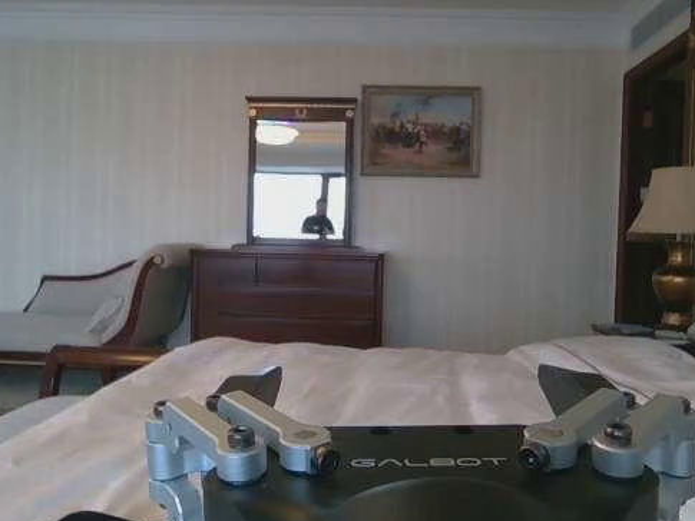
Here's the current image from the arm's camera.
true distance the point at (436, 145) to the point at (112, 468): 3.11 m
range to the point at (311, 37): 3.70 m
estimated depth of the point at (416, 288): 3.73 m
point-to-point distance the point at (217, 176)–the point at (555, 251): 2.28 m
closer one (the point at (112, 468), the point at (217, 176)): the point at (112, 468)
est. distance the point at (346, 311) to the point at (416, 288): 0.63 m
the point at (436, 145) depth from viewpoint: 3.67 m
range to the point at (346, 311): 3.31 m
